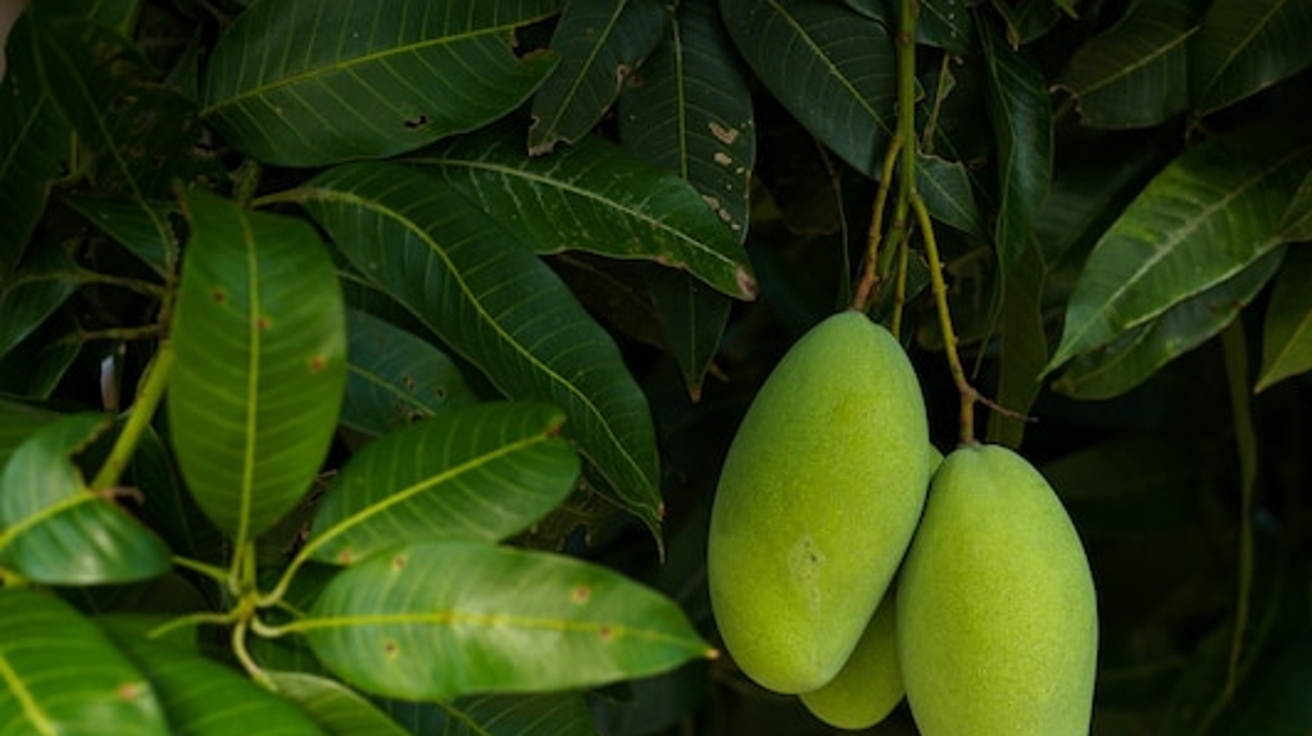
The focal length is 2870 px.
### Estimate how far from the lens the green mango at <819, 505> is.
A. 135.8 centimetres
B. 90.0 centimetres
B.

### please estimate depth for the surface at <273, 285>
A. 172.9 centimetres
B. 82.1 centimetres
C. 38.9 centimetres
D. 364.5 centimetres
B.

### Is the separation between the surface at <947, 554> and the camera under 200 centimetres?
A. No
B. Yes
B.

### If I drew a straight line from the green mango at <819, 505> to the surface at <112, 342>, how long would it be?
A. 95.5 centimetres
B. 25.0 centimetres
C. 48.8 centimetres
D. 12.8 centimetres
B.

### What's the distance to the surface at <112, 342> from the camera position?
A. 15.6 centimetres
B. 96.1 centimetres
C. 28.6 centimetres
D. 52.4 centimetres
B.

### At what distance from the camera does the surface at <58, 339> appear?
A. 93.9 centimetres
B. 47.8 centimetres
A.

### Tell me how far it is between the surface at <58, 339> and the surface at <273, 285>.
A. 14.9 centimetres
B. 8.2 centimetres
A.

